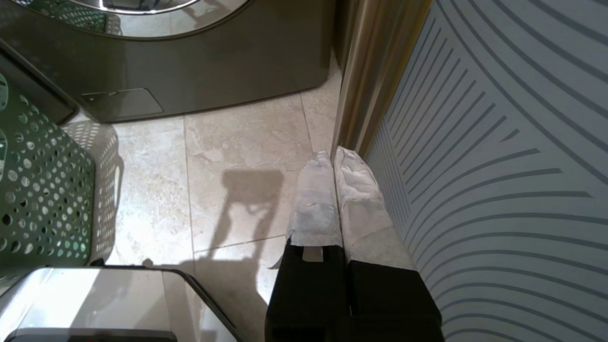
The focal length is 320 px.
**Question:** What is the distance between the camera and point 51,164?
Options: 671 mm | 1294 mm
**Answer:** 671 mm

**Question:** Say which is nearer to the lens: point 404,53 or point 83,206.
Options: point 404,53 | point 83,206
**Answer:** point 404,53

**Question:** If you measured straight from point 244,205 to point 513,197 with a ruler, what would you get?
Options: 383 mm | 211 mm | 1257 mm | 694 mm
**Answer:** 694 mm

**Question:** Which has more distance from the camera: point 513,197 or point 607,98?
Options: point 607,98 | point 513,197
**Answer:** point 513,197

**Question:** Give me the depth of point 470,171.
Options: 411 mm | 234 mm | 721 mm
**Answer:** 234 mm

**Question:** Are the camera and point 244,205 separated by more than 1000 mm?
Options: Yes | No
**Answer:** No

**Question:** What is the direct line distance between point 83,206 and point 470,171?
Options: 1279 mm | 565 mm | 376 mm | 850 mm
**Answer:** 850 mm

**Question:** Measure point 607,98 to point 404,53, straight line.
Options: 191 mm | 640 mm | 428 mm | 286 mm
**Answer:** 191 mm

